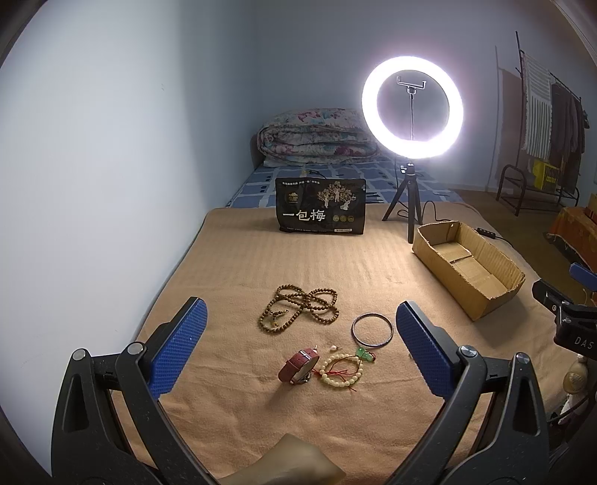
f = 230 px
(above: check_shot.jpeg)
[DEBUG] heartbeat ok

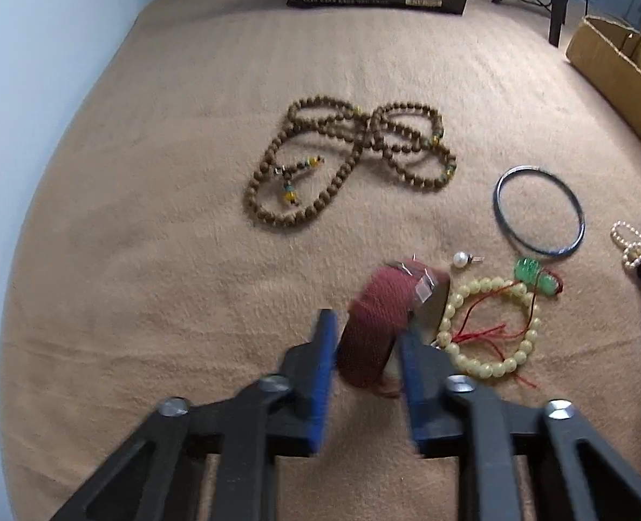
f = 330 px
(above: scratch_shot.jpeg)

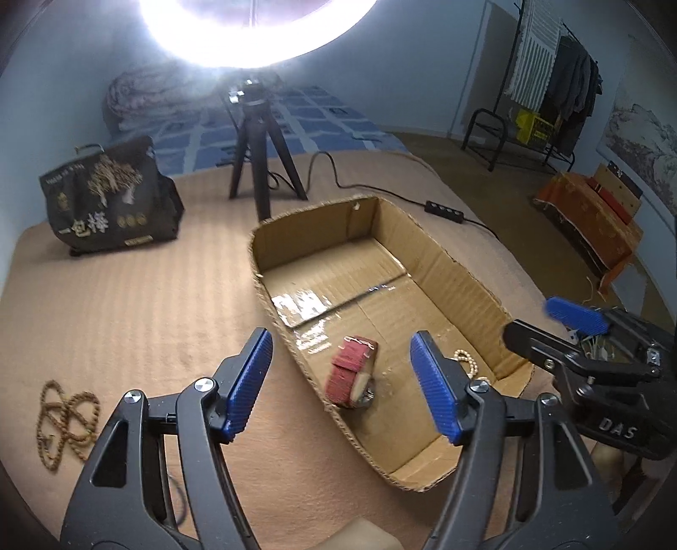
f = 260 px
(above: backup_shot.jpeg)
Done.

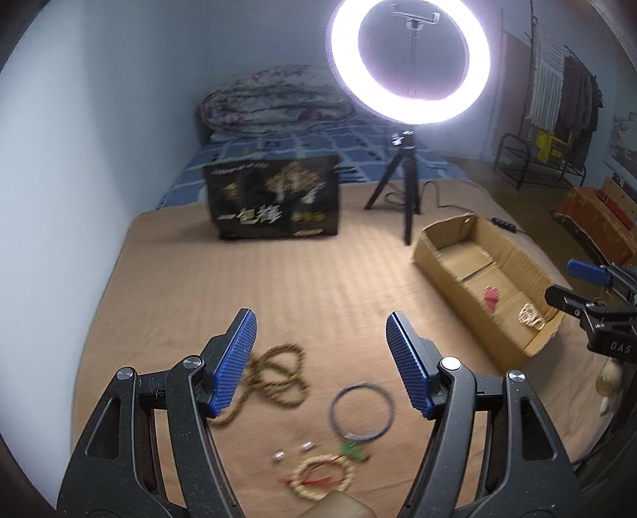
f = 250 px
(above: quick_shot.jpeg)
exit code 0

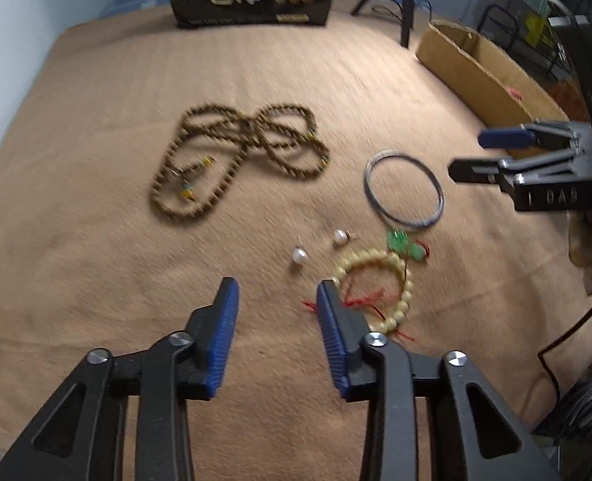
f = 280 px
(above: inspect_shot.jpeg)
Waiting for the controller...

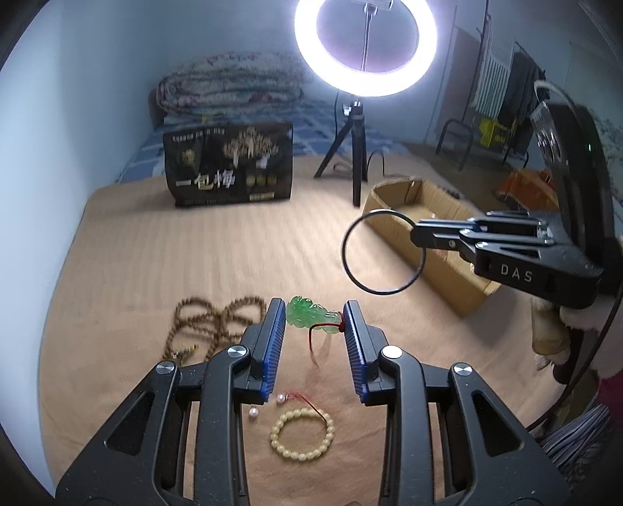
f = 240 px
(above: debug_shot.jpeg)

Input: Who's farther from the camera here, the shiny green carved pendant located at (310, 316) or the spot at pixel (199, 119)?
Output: spot at pixel (199, 119)
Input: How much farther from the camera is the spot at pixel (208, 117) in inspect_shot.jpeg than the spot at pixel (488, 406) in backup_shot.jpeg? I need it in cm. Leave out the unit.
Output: 15.1
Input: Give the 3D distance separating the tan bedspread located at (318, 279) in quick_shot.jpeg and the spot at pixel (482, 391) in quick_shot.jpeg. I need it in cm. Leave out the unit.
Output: 31.7
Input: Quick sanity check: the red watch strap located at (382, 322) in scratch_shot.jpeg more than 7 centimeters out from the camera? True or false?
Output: true
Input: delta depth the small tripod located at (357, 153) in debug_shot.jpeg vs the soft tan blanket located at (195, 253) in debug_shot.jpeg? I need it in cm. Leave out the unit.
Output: 10.2
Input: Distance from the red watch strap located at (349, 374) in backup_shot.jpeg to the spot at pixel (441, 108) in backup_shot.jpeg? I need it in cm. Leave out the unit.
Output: 203.3
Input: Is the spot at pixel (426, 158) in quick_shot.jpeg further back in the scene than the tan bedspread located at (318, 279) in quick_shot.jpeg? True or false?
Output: true
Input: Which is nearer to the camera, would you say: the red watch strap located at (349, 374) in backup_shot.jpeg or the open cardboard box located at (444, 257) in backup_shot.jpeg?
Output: red watch strap
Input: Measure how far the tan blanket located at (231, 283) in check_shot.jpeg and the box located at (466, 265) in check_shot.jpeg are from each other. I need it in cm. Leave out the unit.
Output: 53.9
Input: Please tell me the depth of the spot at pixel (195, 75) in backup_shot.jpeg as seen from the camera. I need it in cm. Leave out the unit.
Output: 64.6
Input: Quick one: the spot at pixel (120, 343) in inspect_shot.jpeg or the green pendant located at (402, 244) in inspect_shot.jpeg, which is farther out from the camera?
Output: green pendant located at (402, 244) in inspect_shot.jpeg
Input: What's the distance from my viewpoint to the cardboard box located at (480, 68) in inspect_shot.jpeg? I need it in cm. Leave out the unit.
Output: 22.0
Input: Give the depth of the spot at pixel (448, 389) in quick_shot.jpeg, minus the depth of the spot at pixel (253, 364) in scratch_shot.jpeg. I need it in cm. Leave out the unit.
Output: -10.1
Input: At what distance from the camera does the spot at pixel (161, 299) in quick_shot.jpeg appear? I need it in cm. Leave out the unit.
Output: 32.9
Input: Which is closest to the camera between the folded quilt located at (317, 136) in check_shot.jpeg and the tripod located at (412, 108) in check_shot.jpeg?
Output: tripod
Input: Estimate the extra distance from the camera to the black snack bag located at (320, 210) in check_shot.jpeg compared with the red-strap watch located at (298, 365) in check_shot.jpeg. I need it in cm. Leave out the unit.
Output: 33.8
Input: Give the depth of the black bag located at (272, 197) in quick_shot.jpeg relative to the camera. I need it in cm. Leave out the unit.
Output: 40.4
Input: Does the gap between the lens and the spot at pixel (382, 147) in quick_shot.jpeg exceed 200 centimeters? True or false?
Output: false
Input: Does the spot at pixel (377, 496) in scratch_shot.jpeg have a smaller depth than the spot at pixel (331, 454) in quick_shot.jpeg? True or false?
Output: true
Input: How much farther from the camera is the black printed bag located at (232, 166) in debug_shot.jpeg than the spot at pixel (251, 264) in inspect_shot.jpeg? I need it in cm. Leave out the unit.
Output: 22.2
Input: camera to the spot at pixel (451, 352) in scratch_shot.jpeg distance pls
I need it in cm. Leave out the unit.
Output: 15.1
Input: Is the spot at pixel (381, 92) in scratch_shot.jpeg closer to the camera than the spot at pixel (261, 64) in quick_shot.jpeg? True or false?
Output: true
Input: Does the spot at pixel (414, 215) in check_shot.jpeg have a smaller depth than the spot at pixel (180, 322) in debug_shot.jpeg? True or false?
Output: false
